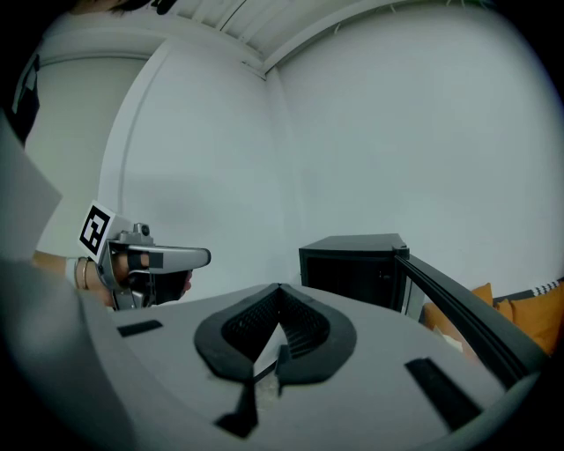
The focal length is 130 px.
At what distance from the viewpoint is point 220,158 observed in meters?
0.656

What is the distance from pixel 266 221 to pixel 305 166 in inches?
18.16

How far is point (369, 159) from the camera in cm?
59.8

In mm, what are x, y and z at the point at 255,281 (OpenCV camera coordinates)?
(-158, 363, 753)

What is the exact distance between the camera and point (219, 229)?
2.082ft

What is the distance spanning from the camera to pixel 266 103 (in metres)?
0.948

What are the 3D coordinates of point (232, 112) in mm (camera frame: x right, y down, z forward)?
(-327, -726, 708)

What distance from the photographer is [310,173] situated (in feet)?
2.774

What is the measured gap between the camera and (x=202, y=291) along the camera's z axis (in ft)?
1.748

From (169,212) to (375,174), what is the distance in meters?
0.999

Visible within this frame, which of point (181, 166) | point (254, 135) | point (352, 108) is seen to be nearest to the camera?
point (181, 166)

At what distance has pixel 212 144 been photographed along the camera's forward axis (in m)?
0.623

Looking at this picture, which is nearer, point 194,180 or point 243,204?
point 194,180

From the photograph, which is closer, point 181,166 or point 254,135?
point 181,166

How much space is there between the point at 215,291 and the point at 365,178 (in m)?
0.971

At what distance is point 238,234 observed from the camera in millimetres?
707

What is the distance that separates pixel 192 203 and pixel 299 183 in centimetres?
65.5

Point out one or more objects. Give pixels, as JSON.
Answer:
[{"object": "fridge", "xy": [352, 263]}]
